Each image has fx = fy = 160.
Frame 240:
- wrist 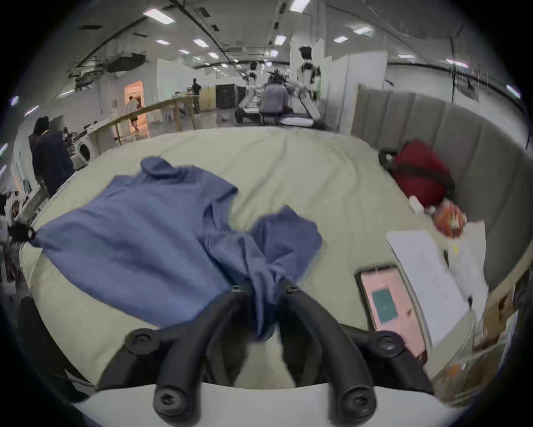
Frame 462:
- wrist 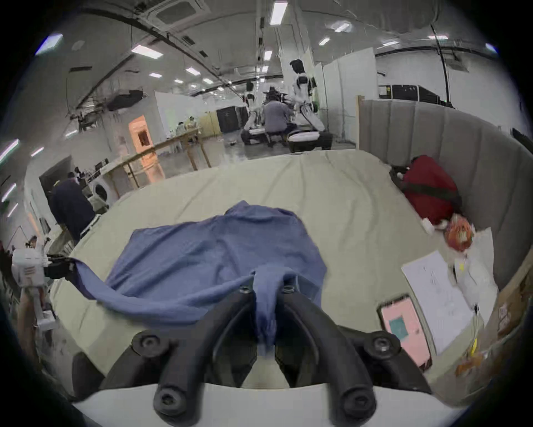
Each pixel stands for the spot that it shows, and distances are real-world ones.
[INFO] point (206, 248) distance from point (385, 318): 0.426 m
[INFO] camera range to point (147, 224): 0.554 m
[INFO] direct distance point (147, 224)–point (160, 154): 7.218 m
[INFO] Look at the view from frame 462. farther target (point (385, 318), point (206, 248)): point (206, 248)
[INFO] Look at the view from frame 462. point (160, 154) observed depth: 5.723 m
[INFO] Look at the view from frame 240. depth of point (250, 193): 0.308 m
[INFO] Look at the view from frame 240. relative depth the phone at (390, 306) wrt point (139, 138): -3.364 m
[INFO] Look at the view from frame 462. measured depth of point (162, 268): 0.344 m
